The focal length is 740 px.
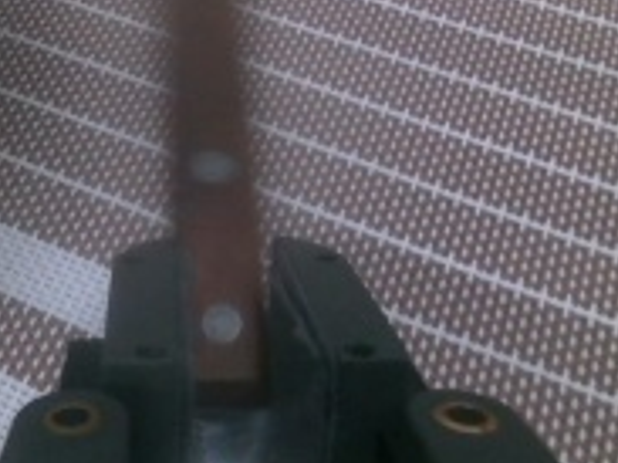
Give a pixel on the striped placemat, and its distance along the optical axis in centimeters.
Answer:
[542, 106], 14.1 centimeters

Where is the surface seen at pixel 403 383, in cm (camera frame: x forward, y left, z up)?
(6.9, -0.8, -1.4)

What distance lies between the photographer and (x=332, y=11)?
0.488 ft

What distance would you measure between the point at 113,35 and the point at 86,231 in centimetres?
4.3

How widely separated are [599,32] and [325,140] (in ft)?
0.195

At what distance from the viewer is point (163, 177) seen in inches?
4.76

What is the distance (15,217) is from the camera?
11.5 centimetres

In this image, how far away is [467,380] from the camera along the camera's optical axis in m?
0.113

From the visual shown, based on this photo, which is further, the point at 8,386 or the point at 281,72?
the point at 281,72

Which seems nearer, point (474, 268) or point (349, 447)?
point (349, 447)

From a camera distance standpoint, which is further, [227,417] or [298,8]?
[298,8]

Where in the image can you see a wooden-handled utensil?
(207,157)

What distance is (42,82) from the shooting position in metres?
0.129

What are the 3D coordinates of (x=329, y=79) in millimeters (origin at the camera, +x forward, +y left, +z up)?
(139, -3, 28)

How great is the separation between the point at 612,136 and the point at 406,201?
39mm

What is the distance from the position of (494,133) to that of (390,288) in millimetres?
37

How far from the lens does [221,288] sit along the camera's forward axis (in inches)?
3.39

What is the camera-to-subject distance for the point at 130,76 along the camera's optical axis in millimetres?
133

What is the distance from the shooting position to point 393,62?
0.143 metres
